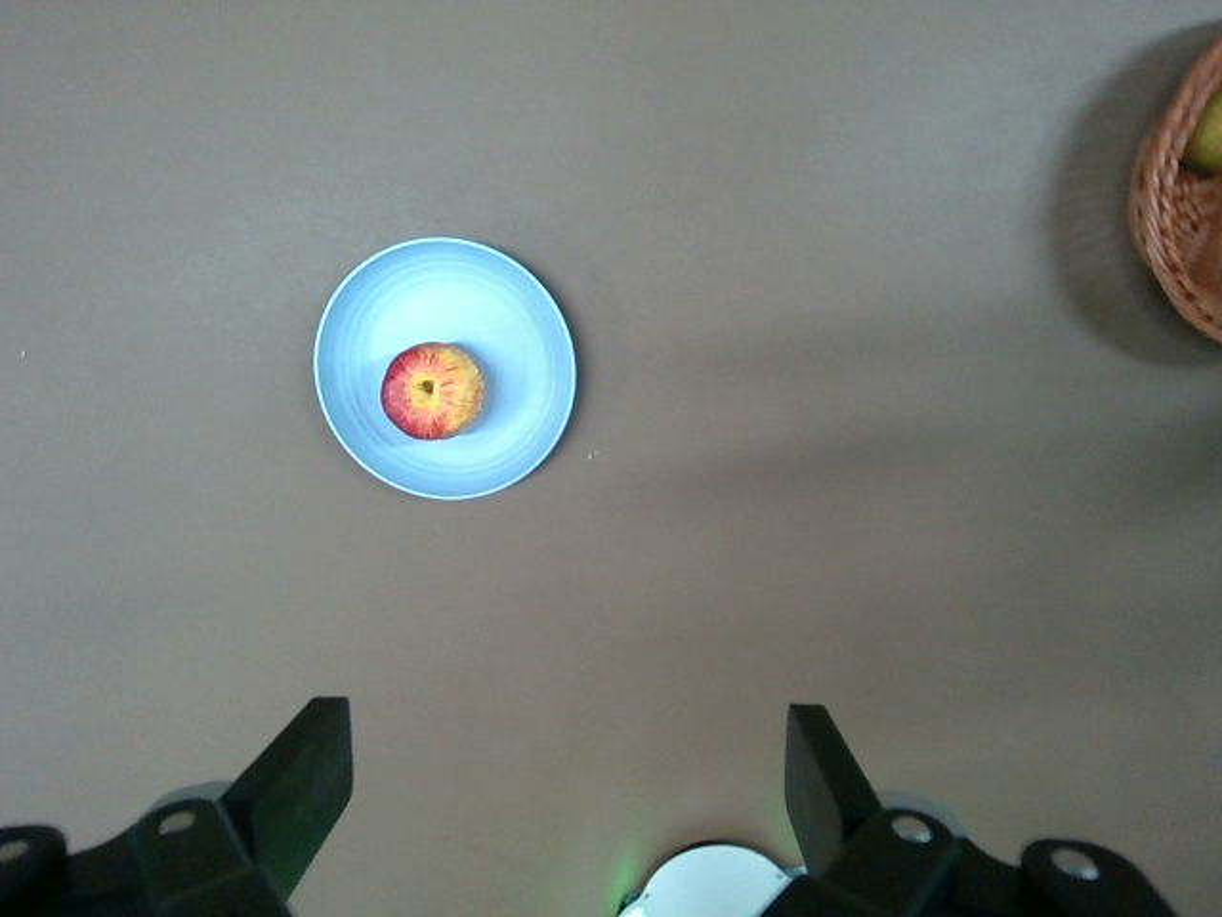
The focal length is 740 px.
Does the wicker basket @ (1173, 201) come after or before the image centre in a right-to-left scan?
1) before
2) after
1
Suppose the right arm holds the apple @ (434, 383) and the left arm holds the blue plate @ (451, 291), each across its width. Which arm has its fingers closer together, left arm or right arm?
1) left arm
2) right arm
2
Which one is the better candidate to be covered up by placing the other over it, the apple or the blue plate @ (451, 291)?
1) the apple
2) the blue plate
1
